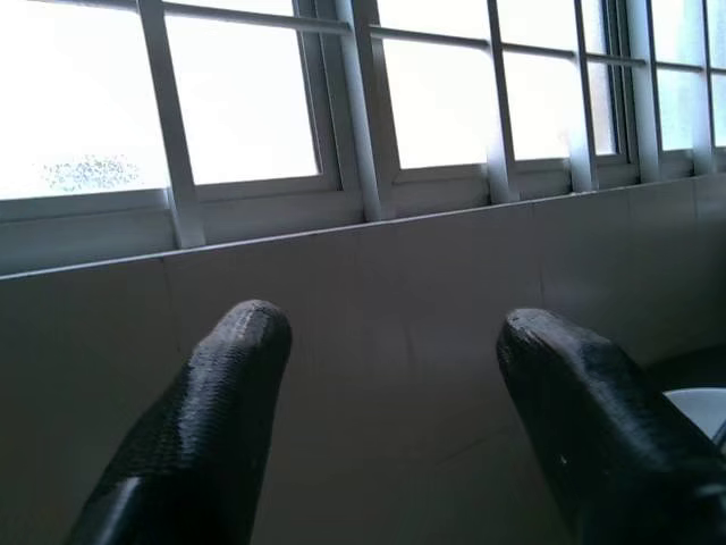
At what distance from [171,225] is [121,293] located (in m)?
0.105

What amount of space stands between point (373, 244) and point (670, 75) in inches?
30.39

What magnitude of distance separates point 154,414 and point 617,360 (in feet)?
0.228

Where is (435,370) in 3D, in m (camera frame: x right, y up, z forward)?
(0.064, -0.094, 0.432)

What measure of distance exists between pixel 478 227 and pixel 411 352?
0.142m

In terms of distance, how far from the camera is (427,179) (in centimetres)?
52.7

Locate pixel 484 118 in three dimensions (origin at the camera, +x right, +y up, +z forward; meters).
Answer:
(0.146, 0.188, 0.567)

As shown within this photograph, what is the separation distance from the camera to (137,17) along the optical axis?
14.01 inches

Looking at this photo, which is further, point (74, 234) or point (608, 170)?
point (608, 170)

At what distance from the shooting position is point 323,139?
1.527 feet

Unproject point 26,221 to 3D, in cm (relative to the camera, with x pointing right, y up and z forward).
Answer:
(-24.4, 3.5, 32.9)

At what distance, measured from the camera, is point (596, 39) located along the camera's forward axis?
0.748 metres

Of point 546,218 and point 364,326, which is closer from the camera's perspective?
point 364,326

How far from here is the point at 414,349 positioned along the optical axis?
41.8 cm

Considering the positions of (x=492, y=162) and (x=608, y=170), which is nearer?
(x=492, y=162)

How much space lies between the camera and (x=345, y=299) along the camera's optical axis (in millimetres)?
378

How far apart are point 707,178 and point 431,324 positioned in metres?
0.618

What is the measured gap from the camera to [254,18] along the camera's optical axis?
0.420 metres

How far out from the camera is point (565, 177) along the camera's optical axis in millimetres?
679

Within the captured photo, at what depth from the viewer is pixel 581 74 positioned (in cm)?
64.6

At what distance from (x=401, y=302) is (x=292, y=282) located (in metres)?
0.106

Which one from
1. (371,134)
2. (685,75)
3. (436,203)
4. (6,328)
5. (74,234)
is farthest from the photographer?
(685,75)

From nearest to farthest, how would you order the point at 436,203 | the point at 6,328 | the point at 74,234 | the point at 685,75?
the point at 6,328 → the point at 74,234 → the point at 436,203 → the point at 685,75
